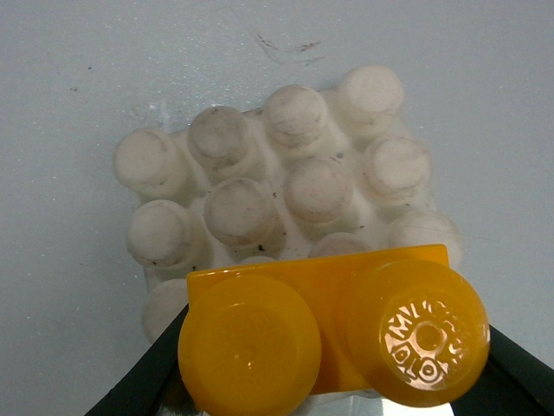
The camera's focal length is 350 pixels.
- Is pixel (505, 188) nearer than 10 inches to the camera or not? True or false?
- True.
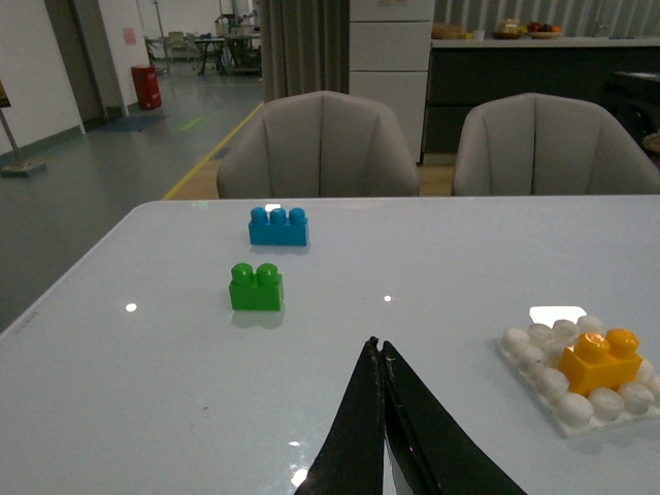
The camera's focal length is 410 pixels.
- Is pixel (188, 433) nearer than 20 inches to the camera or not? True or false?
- True.
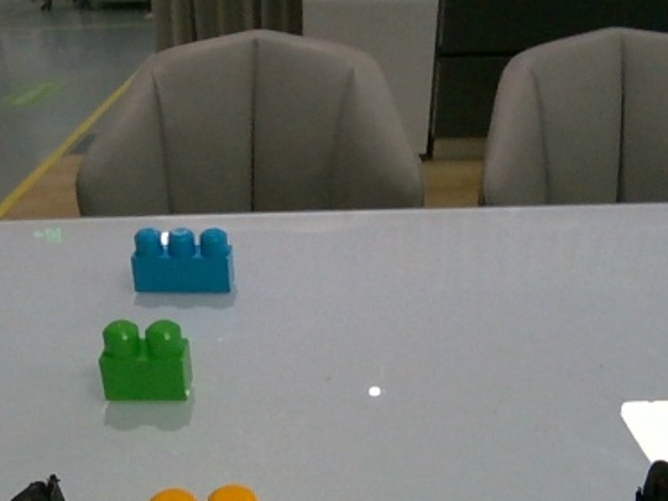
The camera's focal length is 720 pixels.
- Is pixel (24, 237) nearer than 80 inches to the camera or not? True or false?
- True.
